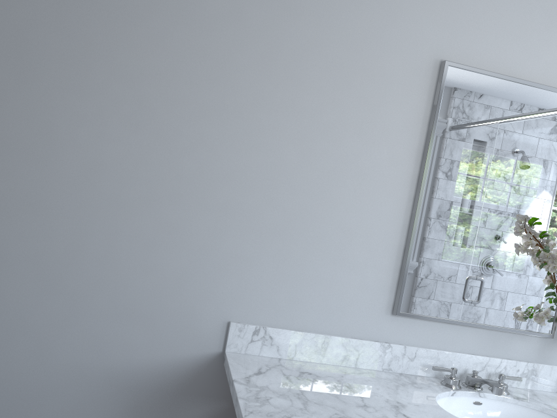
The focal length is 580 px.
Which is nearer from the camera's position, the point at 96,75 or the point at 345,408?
the point at 345,408

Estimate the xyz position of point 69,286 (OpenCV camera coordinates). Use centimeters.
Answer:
(-72, 27, 201)

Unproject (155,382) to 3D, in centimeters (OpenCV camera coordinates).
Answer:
(-44, 62, 208)

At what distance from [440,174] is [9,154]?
152cm

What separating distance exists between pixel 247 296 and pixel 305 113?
697mm

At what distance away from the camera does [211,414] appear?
6.96 feet

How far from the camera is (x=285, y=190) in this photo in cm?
212

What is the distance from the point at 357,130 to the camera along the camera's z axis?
7.05ft

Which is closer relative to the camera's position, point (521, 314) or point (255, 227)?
point (255, 227)

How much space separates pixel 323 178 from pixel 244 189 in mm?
292

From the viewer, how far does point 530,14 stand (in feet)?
7.34

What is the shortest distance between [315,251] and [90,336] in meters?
0.85

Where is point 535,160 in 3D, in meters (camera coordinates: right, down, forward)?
(1.01, -0.19, 2.25)

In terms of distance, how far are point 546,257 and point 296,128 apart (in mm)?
1133

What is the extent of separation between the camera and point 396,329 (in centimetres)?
222

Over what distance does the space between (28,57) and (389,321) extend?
158 cm

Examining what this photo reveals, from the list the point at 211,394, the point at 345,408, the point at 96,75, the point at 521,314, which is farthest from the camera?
the point at 521,314

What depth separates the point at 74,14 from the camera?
77.2 inches

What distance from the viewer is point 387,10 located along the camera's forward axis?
7.03 feet

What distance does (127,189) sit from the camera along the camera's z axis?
6.64 ft

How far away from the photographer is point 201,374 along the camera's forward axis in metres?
2.11

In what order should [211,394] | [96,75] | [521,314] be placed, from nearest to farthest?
[96,75]
[211,394]
[521,314]
